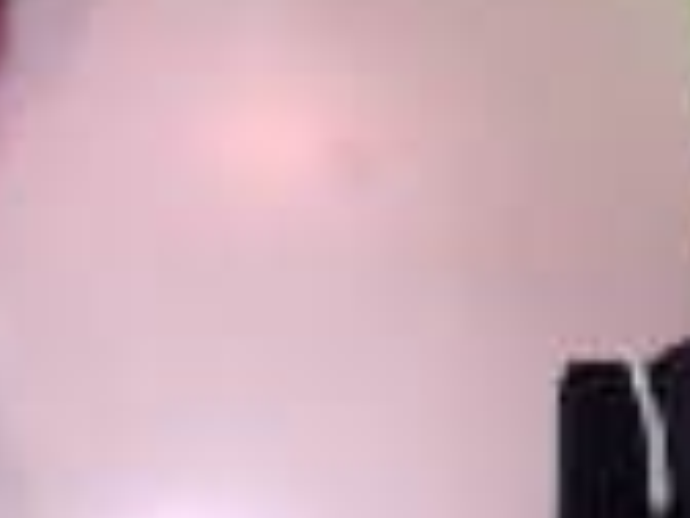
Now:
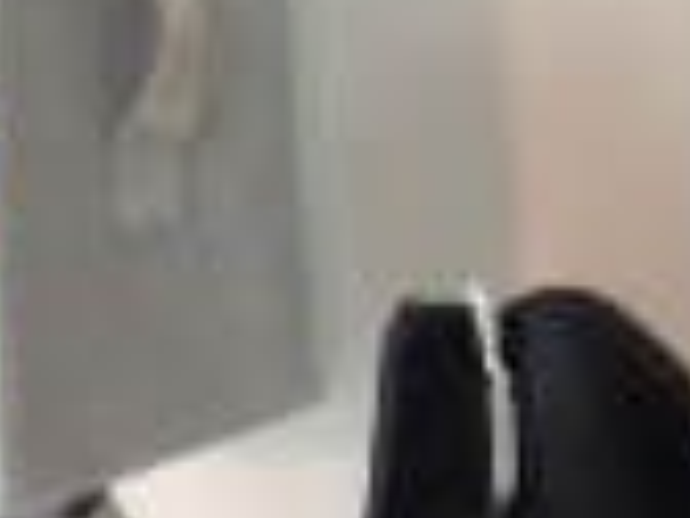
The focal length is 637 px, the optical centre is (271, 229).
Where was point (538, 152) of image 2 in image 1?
out of view
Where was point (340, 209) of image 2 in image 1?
out of view
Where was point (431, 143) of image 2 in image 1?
out of view
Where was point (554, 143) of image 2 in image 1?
out of view
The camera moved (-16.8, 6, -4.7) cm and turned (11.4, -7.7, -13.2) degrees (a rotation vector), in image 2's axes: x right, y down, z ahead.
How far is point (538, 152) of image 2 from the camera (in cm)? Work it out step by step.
In image 1: out of view, so can't triangulate
Depth by eye ≈ 22.1 cm
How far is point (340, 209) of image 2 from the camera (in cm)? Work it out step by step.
In image 1: out of view, so can't triangulate
Depth by eye ≈ 27.5 cm
